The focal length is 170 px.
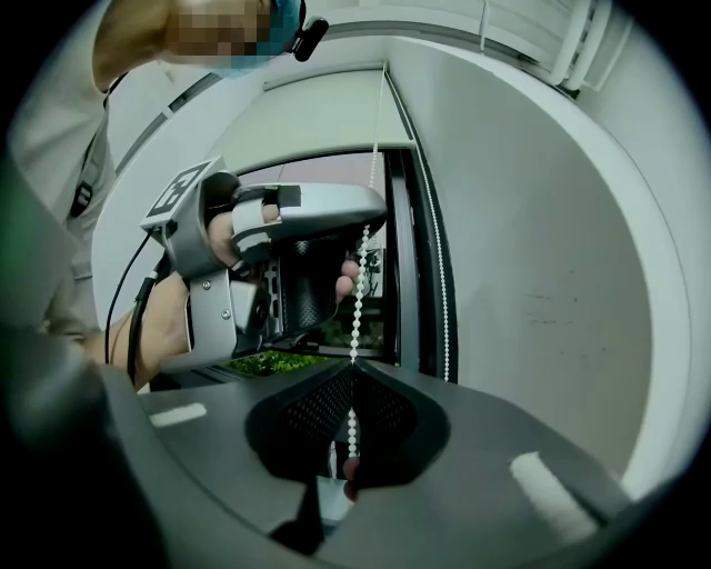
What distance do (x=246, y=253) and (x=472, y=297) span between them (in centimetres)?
24.5

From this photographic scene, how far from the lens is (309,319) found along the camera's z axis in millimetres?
122

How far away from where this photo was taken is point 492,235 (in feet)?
0.490

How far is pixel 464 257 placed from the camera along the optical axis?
8.39 inches

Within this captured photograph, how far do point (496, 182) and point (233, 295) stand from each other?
245mm

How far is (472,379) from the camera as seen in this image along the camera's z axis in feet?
0.551

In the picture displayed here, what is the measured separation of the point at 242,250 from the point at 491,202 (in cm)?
23.6

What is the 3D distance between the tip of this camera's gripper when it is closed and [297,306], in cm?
5.2

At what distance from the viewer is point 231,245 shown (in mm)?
91

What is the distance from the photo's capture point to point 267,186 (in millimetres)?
92

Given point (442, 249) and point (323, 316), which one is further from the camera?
point (442, 249)

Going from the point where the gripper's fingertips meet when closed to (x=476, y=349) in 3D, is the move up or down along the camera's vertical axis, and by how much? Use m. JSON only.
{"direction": "down", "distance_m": 0.032}

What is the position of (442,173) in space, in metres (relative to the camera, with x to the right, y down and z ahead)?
(0.163, -0.201, 0.265)

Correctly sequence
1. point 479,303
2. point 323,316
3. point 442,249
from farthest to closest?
point 442,249
point 479,303
point 323,316

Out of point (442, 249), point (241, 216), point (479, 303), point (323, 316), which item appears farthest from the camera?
point (442, 249)

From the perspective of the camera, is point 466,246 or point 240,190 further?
point 466,246

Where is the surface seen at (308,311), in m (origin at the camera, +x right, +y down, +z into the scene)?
(-0.036, 0.023, 0.122)

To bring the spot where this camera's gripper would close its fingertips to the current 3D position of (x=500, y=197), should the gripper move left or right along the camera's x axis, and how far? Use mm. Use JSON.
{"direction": "right", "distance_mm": 153}

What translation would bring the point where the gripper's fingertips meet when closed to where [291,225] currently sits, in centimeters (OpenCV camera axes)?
(-3.2, -8.7, -1.2)

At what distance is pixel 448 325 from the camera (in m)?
0.226

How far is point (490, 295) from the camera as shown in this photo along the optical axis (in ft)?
0.510

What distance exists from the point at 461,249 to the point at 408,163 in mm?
294

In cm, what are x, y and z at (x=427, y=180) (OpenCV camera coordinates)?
(15.0, -21.1, 30.8)

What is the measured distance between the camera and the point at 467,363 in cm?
18.6

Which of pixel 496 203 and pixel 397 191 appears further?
pixel 397 191

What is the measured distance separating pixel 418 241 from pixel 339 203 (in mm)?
264

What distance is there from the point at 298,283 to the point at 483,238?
20.6 cm
